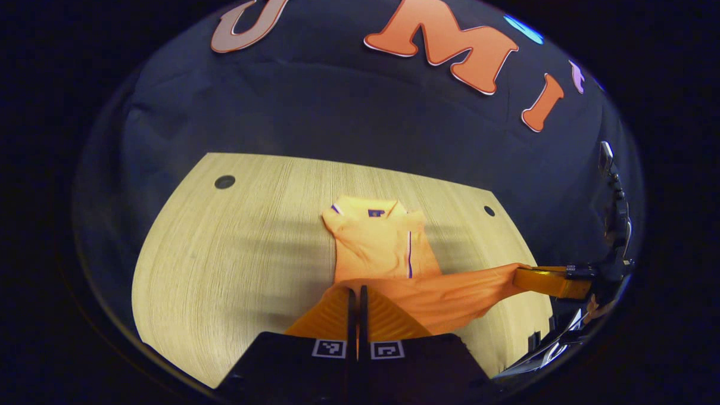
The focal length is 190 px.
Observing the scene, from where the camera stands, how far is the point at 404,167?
2.008ft

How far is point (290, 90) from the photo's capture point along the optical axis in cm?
36.7

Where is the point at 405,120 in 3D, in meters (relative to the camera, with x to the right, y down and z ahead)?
(0.120, -0.250, 0.459)

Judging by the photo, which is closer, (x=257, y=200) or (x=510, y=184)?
(x=257, y=200)

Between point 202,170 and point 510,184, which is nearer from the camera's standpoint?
point 202,170

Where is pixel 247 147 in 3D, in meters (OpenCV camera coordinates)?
(-0.333, -0.191, 0.475)

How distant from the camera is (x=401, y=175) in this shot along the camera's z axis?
2.031 ft

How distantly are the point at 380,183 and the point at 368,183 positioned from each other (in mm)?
40

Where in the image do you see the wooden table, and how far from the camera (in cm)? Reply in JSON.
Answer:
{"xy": [228, 260], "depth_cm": 26.1}

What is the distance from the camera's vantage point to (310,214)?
40.3 cm

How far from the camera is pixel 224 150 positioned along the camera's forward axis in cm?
46.3

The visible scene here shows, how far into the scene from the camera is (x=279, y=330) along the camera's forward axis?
0.198 m

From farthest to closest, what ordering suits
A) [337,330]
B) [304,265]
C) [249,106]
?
[249,106] → [304,265] → [337,330]

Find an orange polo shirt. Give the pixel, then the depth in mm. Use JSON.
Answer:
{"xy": [382, 248], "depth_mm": 357}

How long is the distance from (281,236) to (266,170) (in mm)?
256

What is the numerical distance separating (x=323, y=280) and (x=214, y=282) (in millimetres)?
193

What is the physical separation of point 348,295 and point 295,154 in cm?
50.6

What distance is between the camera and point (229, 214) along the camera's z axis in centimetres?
33.8

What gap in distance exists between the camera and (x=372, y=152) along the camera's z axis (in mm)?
553
